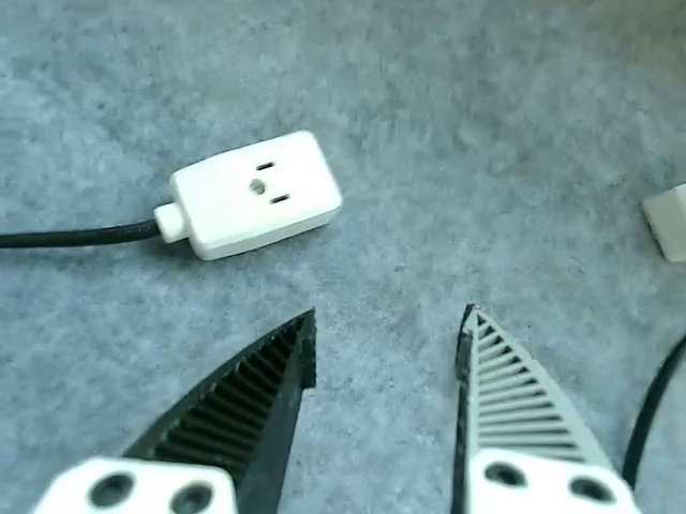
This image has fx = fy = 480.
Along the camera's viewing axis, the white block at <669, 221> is 20.3 cm out.
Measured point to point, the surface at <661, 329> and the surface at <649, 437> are 4.4 cm apart.
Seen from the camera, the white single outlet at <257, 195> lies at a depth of 15.5 cm.
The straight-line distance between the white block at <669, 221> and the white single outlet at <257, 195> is 17.1 cm.
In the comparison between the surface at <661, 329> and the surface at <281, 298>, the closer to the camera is the surface at <281, 298>.
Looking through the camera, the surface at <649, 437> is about 18.3 cm away.
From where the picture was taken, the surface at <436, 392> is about 16.9 cm away.
